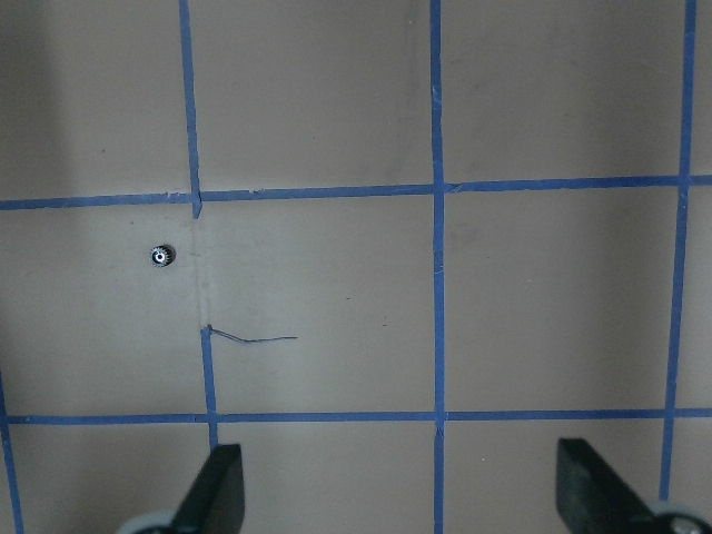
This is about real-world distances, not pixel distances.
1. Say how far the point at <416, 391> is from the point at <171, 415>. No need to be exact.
About 27 centimetres.
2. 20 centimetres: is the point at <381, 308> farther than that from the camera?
Yes.
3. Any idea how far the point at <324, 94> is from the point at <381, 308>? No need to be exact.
About 22 centimetres.
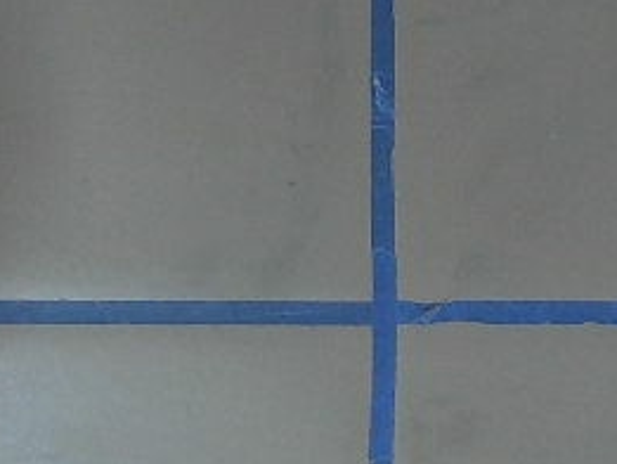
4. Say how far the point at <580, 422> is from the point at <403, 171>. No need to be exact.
About 13 centimetres.
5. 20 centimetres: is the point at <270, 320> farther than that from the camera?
Yes.
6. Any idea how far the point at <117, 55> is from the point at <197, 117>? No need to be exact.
About 4 centimetres.
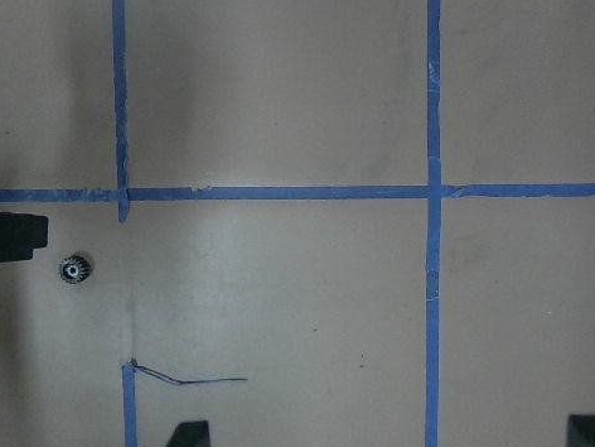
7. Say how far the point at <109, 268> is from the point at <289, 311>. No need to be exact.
About 15 centimetres.
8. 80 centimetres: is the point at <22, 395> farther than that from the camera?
No.
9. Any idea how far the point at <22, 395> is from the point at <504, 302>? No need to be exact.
About 40 centimetres.
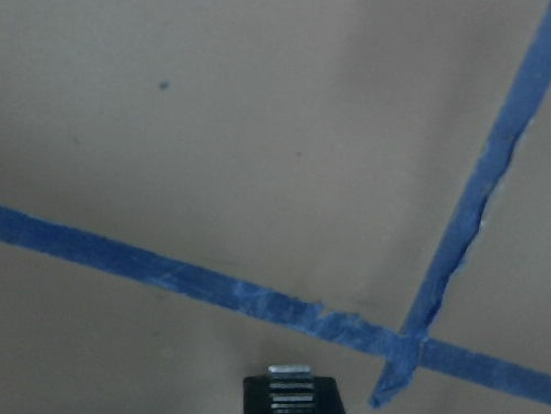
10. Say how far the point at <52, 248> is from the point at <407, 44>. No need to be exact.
About 11 centimetres.
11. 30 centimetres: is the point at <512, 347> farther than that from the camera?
No.
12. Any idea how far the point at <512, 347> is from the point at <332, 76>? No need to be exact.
About 10 centimetres.
